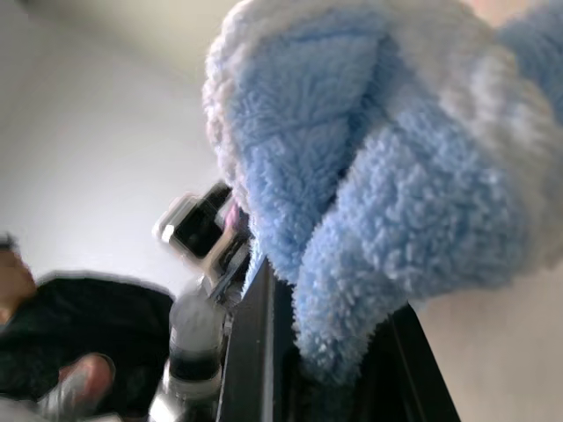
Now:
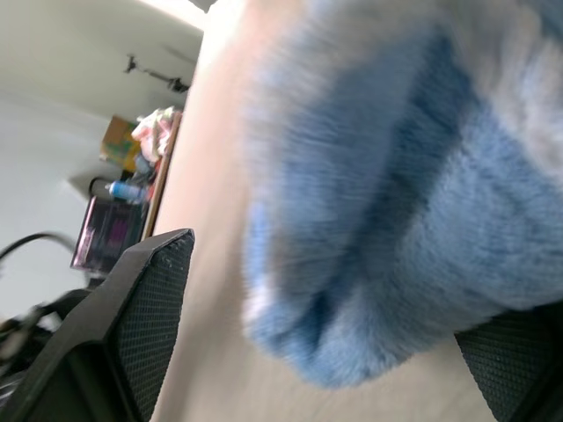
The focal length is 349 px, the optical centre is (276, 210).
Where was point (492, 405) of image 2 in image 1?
on the gripper
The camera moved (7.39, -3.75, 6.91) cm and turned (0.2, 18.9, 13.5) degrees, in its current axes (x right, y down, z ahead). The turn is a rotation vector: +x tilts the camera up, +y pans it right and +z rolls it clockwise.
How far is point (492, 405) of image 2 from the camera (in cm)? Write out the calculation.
Same point in image 1: it moves with the camera, so can't triangulate
Depth ≈ 6.8 cm
